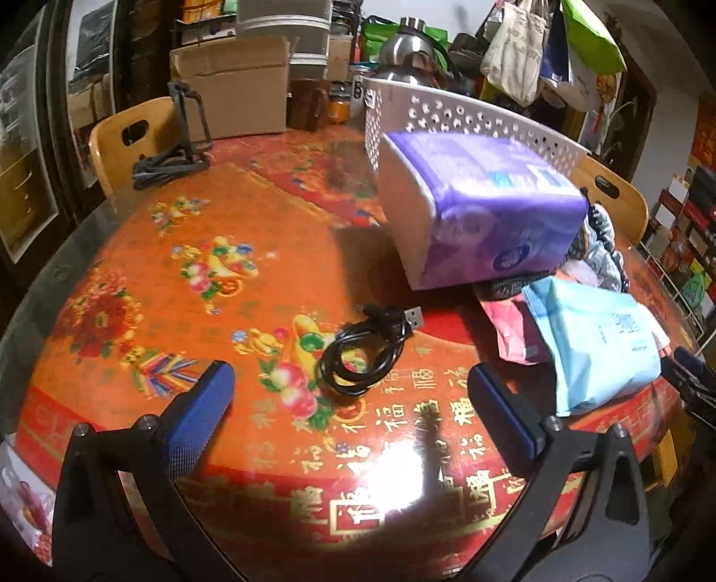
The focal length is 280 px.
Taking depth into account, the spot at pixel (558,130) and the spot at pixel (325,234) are 1170 millimeters apart.
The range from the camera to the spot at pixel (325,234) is 225 millimeters.
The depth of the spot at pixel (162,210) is 241 millimeters.
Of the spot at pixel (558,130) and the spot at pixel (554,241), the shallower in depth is the spot at pixel (554,241).
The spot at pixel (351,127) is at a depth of 531 millimeters.
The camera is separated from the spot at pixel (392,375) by 140 millimeters.
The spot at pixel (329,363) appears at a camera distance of 131 millimeters.
